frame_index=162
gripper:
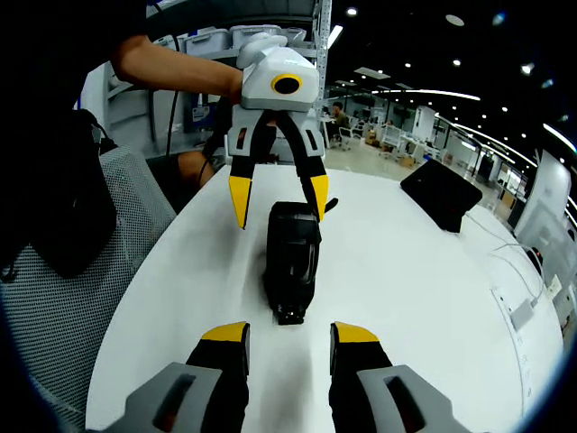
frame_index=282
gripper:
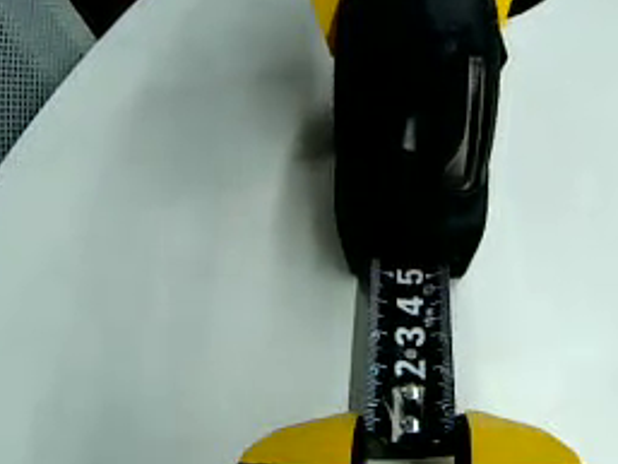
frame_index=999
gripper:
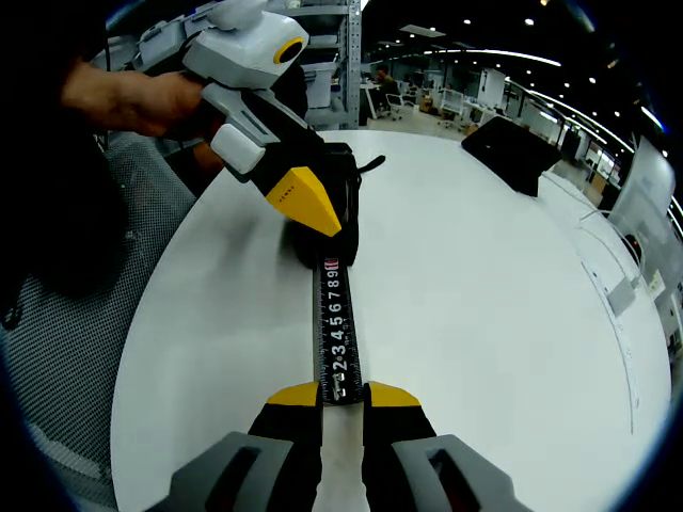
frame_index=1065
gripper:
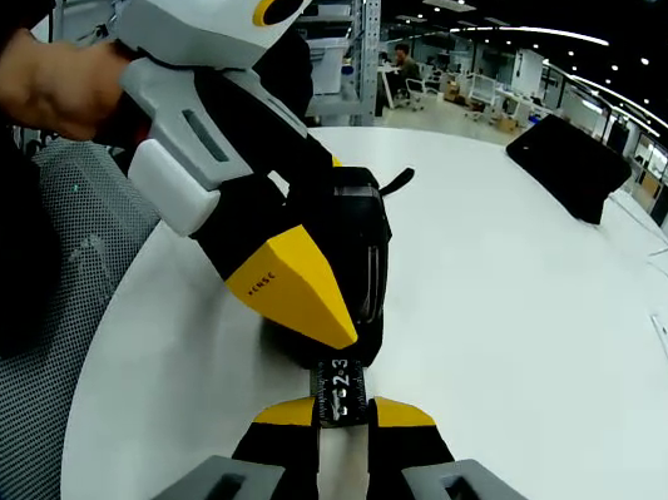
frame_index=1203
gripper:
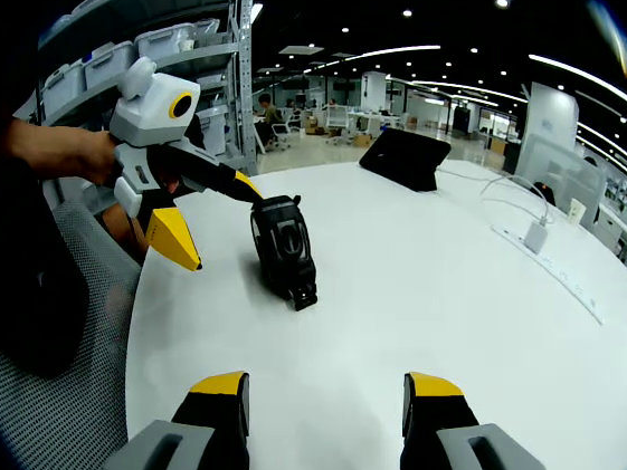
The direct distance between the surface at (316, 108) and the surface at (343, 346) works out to 18 feet.
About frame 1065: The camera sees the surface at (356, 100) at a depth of 3 feet.
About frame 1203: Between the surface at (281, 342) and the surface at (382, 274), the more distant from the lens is the surface at (382, 274).
